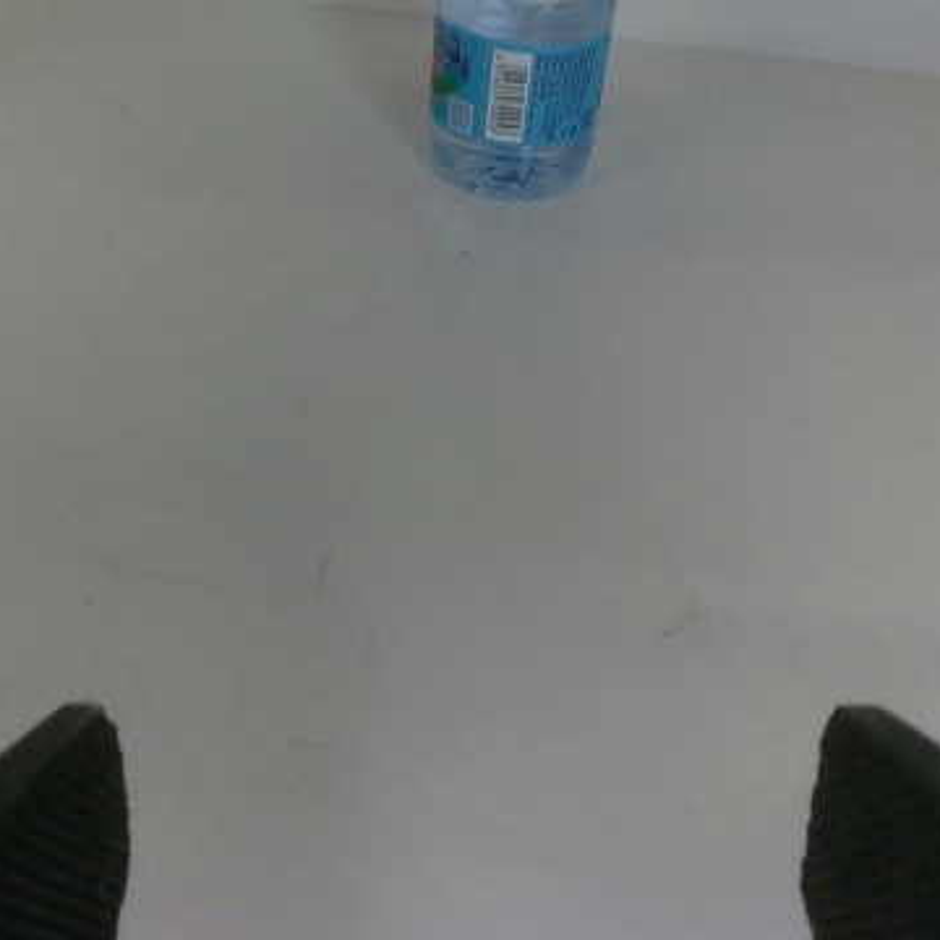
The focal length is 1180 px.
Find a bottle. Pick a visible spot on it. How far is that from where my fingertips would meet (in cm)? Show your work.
Where the fingertips would meet: pixel (478, 783), depth ≈ 11.9 cm
Bottle: pixel (520, 56), depth ≈ 43.2 cm
Ahead = object depth − fingertip depth = 43.2 − 11.9 = 31.3 cm
Right of the fingertips ≈ 3.3 cm
Down from the fingertips ≈ -18.2 cm
Total distance = √(ahead² + right² + down²) = √(31.3² + 3.3² + (-18.2)²) = 36.4 cm
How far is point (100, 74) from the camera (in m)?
0.524
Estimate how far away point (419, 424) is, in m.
0.359
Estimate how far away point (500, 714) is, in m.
0.280
